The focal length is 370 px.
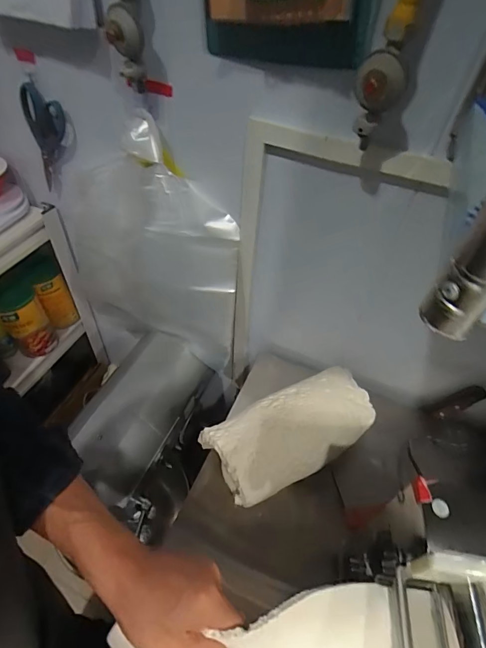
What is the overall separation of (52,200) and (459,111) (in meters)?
0.820

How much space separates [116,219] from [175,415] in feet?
1.580

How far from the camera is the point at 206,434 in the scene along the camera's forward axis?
682 millimetres

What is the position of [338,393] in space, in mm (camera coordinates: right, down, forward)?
(184, 133, 706)

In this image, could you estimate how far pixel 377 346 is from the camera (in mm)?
848

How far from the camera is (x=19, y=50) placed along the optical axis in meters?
0.660

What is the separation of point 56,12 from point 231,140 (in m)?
0.296

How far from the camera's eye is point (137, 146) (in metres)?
0.631

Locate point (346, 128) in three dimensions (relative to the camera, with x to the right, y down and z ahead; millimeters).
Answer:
(194, -365, 687)

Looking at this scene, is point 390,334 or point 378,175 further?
point 390,334

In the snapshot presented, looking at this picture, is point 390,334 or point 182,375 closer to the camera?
point 390,334

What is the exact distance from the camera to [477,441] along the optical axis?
782 millimetres

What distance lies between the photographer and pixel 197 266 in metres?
0.713

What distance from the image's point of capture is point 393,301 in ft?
2.487

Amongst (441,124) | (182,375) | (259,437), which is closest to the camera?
(441,124)

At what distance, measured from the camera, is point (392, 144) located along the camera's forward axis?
0.490 metres

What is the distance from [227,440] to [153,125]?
550 mm

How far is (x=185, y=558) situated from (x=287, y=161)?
21.59 inches

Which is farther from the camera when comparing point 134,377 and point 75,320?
point 75,320

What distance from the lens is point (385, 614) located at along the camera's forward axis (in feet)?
1.286

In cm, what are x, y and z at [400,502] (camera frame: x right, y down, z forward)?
(17.2, 19.6, 40.4)

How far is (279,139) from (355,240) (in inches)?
8.50

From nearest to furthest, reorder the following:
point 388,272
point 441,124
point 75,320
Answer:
point 441,124 → point 388,272 → point 75,320
